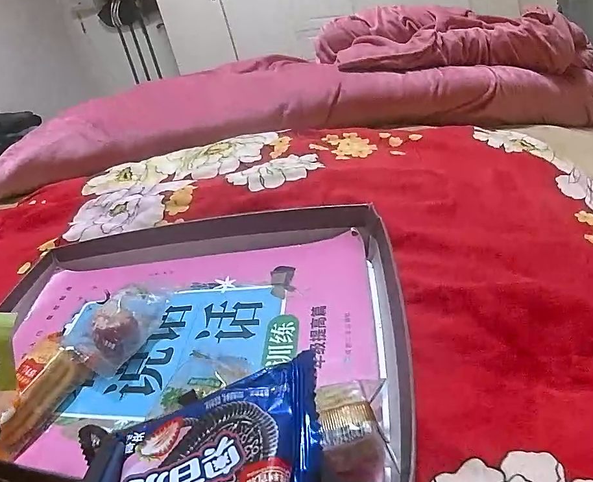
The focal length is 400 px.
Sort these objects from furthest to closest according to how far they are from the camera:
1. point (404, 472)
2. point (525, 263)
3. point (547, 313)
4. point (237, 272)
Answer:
point (237, 272), point (525, 263), point (547, 313), point (404, 472)

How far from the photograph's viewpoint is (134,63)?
2.941 m

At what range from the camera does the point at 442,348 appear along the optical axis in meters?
0.205

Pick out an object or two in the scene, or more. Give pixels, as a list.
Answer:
- small clear box (353, 410)
- clear wrapped sweet (119, 332)

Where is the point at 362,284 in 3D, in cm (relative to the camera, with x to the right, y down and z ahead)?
(4.3, 2.7, 25.6)

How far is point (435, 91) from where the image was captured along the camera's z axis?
0.638m

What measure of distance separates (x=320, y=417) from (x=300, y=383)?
0.173 feet

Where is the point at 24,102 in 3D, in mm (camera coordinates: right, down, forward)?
(-1726, -1084, 2158)

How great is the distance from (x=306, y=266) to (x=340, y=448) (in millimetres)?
162

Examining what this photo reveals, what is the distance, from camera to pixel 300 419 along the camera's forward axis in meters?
0.094

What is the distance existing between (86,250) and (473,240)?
0.332 m

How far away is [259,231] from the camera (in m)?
0.318

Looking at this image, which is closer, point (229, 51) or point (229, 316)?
point (229, 316)

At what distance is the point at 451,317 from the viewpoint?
222 mm

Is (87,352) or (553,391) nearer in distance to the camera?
(553,391)

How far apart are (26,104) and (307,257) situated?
9.117 ft

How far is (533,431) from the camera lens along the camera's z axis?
151 mm

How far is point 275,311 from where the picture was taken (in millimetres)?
250
